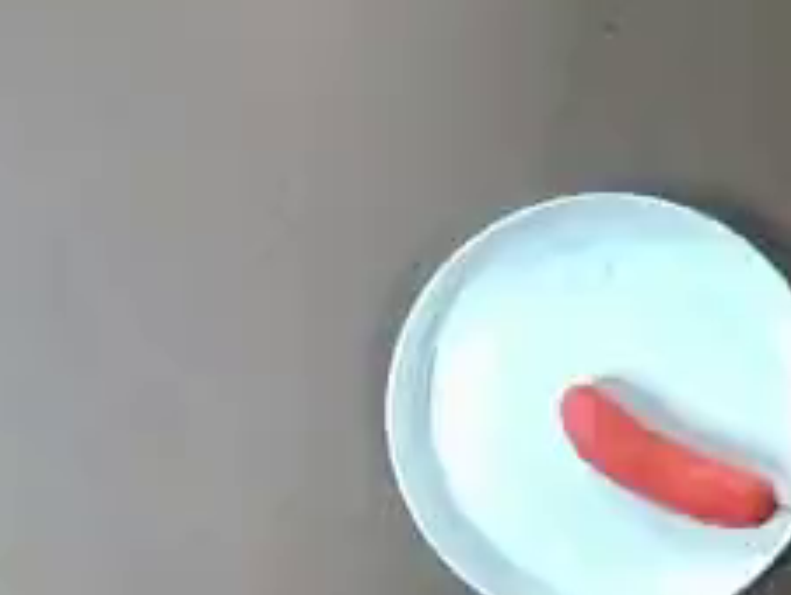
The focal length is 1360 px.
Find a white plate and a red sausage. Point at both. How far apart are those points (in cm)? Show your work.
White plate: at (642, 292), depth ≈ 57.2 cm
Red sausage: at (635, 456), depth ≈ 55.4 cm
Difference in the image plane ≈ 6.8 cm
Depth difference = 57.2 - 55.4 = 1.8 cm
Straight-line distance = sqrt(difference in the image plane^2 + depth difference^2) = sqrt(6.8^2 + 1.8^2) = 7.0 cm
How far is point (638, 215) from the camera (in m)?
0.56
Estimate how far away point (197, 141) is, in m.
0.58
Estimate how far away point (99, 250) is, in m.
0.58
